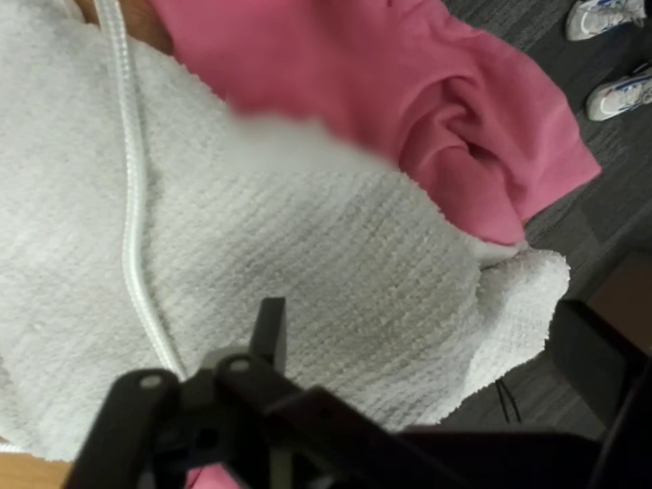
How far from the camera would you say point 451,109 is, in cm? 18.1 centimeters
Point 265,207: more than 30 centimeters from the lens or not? no
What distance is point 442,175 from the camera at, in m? 0.183 meters
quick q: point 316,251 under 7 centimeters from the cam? no
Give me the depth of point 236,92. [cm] 18.8 centimeters
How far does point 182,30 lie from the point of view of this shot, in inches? 6.9 inches
